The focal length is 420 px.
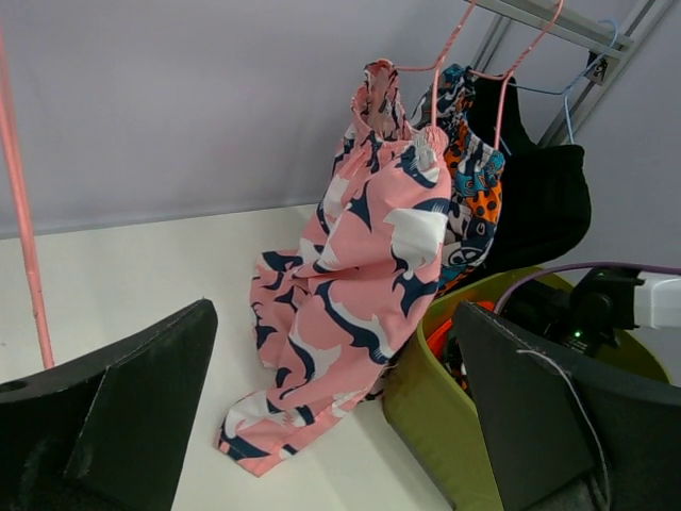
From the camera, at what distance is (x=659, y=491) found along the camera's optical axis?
0.198 ft

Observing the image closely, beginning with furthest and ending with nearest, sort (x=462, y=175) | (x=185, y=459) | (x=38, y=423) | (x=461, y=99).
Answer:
(x=461, y=99), (x=462, y=175), (x=185, y=459), (x=38, y=423)

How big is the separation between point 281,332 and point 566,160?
49.0 centimetres

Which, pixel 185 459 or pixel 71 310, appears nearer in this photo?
pixel 185 459

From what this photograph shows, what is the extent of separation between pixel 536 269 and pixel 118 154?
69.9 cm

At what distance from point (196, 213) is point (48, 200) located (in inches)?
9.45

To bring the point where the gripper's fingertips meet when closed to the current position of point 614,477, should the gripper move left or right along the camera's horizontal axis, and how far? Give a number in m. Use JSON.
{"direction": "right", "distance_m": 0.046}

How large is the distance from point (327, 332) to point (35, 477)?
1.284 ft

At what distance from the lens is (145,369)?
0.096 meters

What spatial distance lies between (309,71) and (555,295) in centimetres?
53.1

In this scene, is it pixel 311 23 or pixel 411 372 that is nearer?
pixel 411 372

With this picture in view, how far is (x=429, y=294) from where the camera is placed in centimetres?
37.0

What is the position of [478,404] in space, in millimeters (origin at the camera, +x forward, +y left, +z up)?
(129, -43, -45)

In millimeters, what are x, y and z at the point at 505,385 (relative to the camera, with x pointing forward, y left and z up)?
(107, -43, -33)

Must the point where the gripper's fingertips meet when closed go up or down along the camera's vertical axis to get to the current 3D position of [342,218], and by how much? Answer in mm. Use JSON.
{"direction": "up", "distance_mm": 63}

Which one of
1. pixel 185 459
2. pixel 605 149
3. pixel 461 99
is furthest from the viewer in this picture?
pixel 605 149

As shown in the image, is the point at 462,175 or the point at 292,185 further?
the point at 292,185

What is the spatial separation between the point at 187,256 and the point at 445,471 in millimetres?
500

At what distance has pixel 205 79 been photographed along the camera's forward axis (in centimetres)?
62.2

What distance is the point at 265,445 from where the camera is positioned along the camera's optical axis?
0.480m

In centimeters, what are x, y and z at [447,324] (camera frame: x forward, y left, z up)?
(61.0, -15.5, -9.5)

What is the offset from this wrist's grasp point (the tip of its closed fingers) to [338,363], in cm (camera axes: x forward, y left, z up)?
(30.1, 0.2, -9.4)

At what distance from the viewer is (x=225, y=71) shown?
2.070 feet

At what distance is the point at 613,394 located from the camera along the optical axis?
0.223ft

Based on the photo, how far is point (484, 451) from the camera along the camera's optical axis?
17.17 inches

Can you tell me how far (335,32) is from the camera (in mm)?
689

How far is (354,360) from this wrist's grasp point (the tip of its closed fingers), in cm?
29.7
